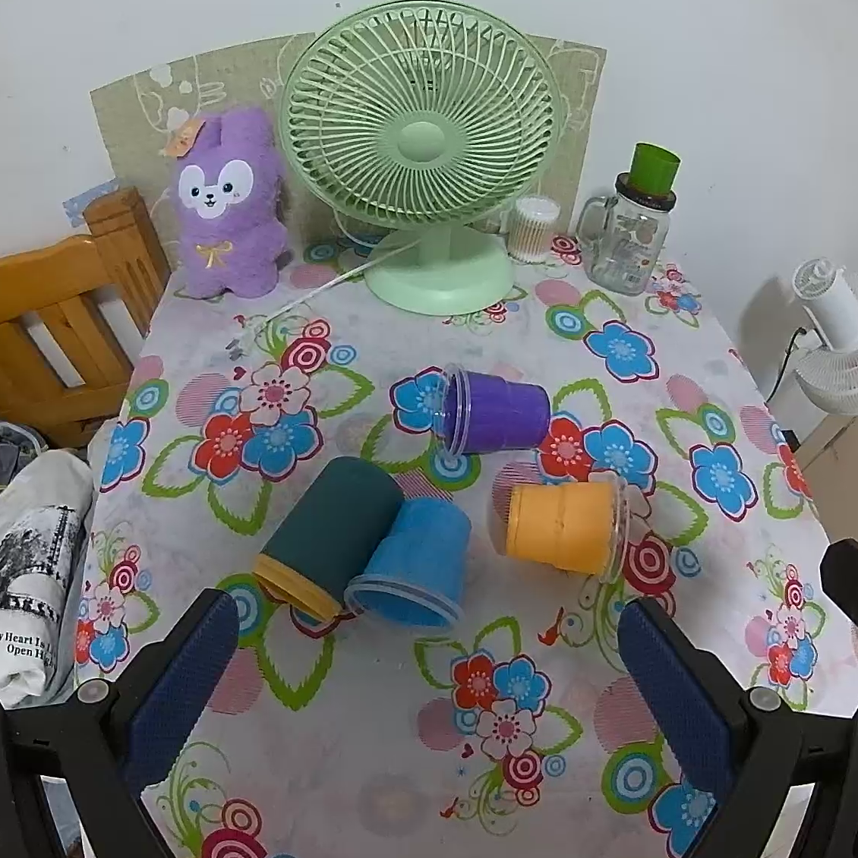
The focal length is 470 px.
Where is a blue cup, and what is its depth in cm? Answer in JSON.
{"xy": [417, 566], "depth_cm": 27.4}
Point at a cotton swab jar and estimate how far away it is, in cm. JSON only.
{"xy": [535, 228], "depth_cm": 50.2}
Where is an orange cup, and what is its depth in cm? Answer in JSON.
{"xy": [562, 528], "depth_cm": 29.8}
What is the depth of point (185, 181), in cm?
39.6
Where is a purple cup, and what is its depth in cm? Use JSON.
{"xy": [497, 414], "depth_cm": 34.6}
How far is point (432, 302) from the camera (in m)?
0.481
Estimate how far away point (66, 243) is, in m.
0.429
